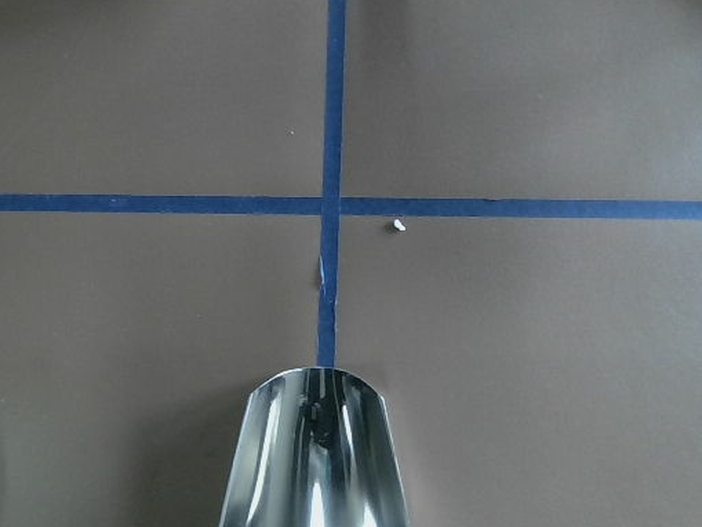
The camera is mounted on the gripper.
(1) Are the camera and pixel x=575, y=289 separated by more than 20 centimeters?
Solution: Yes.
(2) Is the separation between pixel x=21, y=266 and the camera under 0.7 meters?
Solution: Yes.
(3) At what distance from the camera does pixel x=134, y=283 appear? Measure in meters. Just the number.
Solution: 0.357
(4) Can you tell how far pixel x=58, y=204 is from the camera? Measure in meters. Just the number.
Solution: 0.362
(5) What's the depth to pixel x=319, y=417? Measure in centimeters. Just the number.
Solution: 33.1
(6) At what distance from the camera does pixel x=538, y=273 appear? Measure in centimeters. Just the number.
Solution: 35.1
